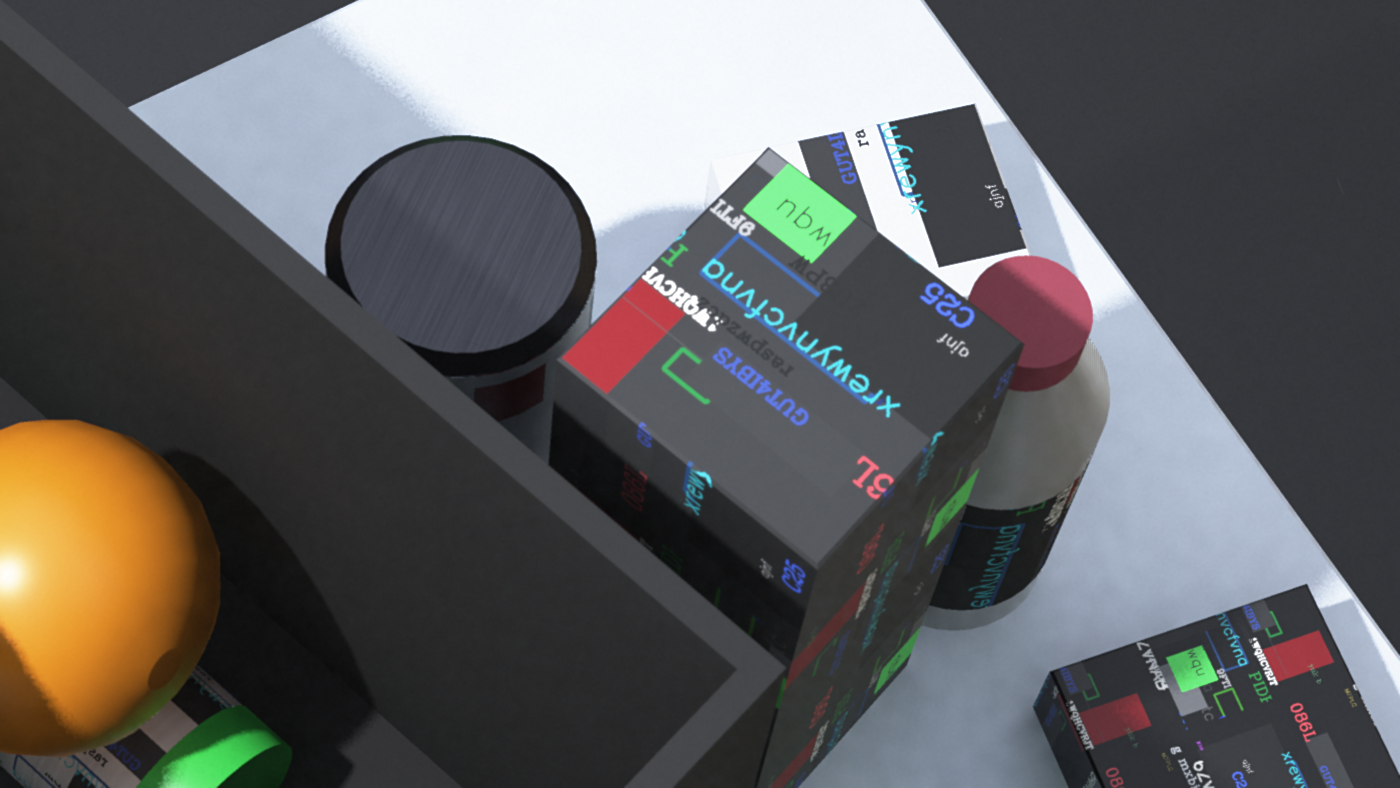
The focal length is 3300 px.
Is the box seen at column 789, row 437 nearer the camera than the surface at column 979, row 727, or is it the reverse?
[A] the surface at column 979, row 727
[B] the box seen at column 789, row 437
B
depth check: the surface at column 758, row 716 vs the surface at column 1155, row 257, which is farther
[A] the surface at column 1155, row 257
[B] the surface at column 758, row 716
A
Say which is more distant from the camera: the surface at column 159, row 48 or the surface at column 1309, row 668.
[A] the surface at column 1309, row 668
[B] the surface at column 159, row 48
B
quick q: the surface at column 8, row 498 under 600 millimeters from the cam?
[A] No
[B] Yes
A
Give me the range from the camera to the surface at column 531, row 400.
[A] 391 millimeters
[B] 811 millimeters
B
